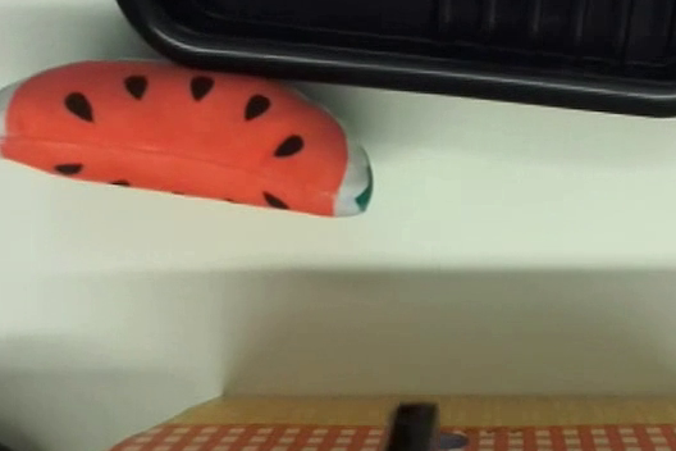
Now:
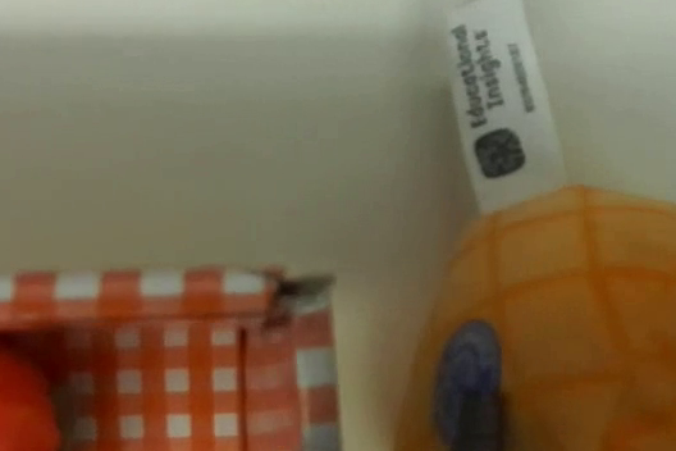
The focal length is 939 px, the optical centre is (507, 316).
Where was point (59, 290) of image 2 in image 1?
out of view
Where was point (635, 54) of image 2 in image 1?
out of view
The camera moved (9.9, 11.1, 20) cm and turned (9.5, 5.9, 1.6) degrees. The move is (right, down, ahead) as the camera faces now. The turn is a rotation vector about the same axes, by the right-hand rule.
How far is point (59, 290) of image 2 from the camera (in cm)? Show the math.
Match in image 1: out of view, so can't triangulate
Depth ≈ 12.4 cm
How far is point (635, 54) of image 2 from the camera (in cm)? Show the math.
Match in image 1: out of view, so can't triangulate
Depth ≈ 22.4 cm
